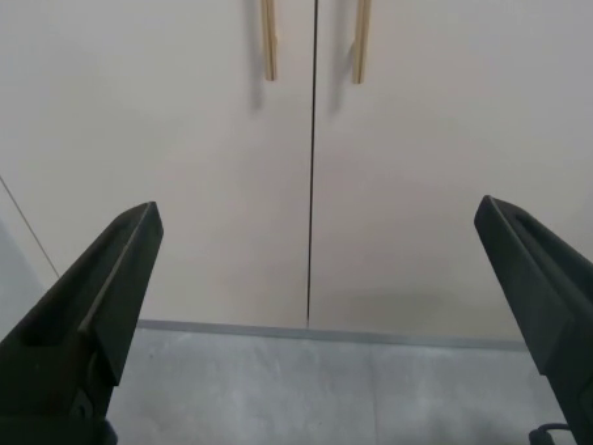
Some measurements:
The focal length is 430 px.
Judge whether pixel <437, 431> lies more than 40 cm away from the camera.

yes

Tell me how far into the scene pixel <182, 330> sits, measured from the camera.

77.7 cm

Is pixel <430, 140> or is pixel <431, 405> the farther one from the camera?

pixel <431, 405>

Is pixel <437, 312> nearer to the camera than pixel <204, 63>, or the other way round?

pixel <204, 63>

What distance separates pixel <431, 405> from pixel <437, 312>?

18.0 cm

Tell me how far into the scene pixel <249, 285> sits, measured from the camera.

60.8 cm

